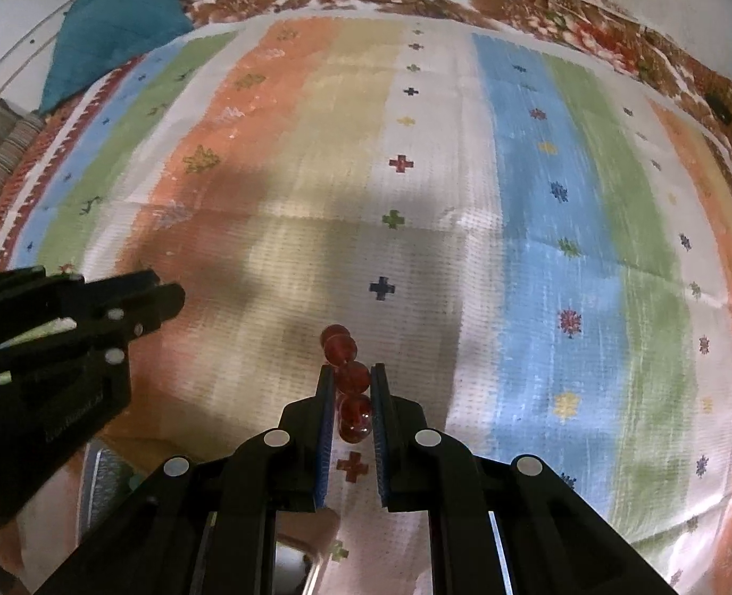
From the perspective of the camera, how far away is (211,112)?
0.968ft

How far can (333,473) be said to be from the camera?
173 millimetres

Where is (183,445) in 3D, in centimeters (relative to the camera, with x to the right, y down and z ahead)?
(-12.0, 9.9, 17.7)

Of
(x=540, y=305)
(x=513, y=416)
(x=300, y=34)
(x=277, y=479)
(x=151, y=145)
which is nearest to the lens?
(x=277, y=479)

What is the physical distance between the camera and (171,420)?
18.3 cm

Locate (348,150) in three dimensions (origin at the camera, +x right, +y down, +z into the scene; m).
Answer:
(-0.014, -0.126, 0.261)

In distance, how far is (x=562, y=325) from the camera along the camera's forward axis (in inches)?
7.81

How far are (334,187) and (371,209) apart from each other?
0.121ft

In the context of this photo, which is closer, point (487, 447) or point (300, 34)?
point (487, 447)

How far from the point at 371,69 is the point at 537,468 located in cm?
39.0

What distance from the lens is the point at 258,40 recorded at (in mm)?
359

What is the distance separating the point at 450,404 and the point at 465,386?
0.048ft

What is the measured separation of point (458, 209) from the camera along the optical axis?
0.232 metres

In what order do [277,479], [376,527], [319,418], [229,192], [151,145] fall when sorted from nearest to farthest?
[277,479]
[319,418]
[376,527]
[229,192]
[151,145]

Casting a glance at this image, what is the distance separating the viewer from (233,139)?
0.275 m

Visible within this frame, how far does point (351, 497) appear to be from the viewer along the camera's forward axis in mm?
166

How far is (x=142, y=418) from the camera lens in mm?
180

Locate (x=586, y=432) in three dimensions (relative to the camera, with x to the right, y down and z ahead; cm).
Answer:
(15.0, 9.1, 17.1)

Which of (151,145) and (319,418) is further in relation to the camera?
(151,145)

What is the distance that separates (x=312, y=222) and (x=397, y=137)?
0.113m

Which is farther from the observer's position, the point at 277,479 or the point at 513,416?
the point at 513,416

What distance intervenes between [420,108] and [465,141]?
0.061m

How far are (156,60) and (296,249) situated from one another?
0.545 meters
